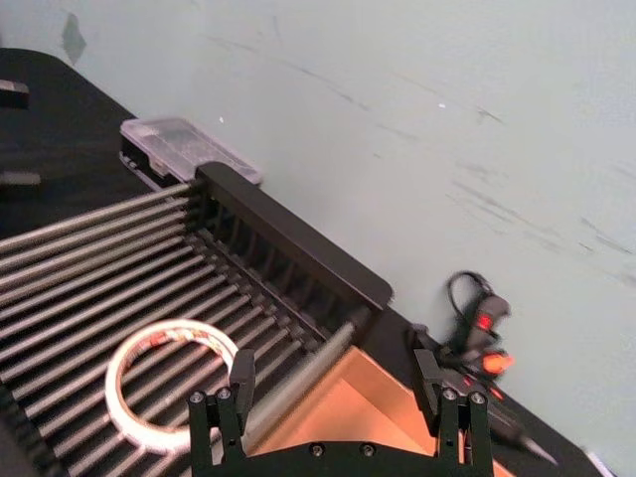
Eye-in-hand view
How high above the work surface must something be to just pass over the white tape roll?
15 millimeters.
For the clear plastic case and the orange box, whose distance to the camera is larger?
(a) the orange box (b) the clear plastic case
(b)
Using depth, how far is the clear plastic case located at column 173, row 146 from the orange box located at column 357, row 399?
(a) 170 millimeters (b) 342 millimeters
(b)
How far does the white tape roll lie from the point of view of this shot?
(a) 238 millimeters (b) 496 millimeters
(a)
